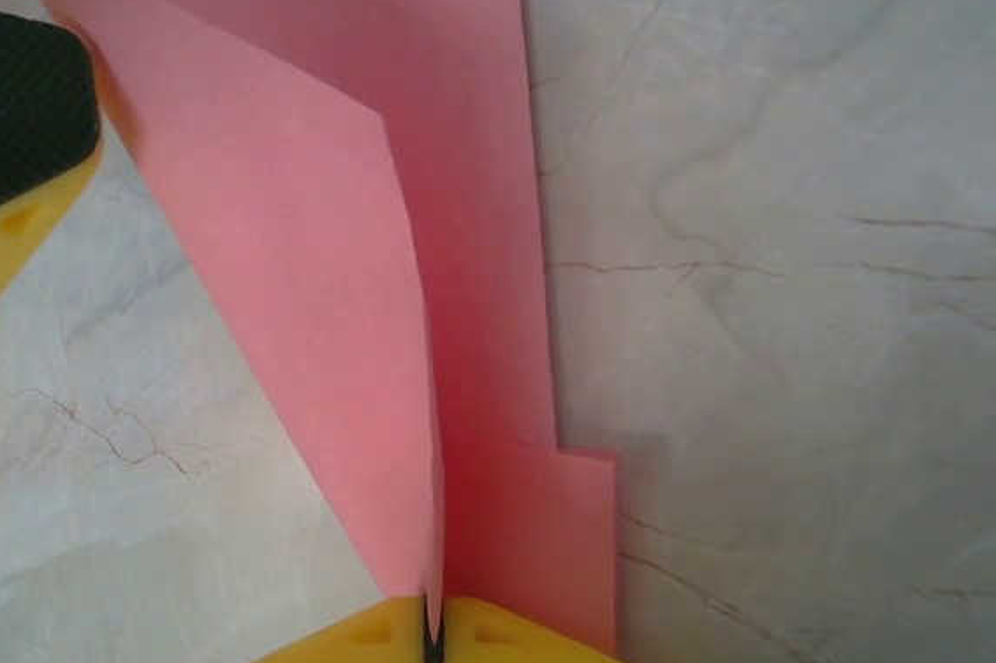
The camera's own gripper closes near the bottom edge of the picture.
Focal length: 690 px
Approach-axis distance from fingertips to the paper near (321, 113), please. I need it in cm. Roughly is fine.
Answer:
4 centimetres
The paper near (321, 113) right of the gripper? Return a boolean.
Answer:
false
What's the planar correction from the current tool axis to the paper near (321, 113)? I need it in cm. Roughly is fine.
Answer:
left: 2 centimetres, up: 6 centimetres
